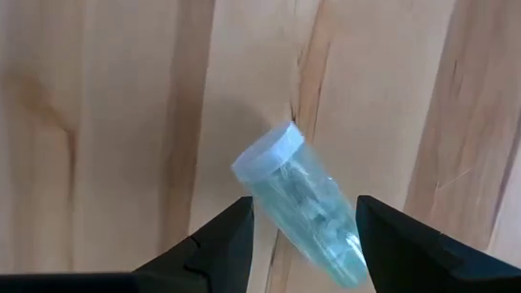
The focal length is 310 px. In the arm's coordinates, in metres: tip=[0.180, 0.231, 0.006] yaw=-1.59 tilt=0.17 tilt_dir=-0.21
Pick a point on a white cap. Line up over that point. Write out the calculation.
White cap: at (261, 166)
Spot straight below the gripper: (308, 200)
Gap right in the image ≈ -0.018 m
Gap up in the image ≈ 0.015 m
Image right, in the arm's axes = (cos(yaw), sin(yaw)) = (cos(-1.59), sin(-1.59)) = (-0.019, -1.000)
Image up, in the arm's axes = (-sin(yaw), cos(yaw)) = (1.000, -0.019)
Move = gap right × image right + gap up × image up = -0.018 × (-0.019, -1.000) + 0.015 × (1.000, -0.019) = (0.015, 0.018) m
Target = tip + move = (0.180, 0.231) + (0.015, 0.018) = (0.195, 0.249) m
Length of the move = √(0.015² + 0.018²) = 0.023 m
Lined up before the move (within 0.02 m)? 0.023 ≥ 0.02, so no
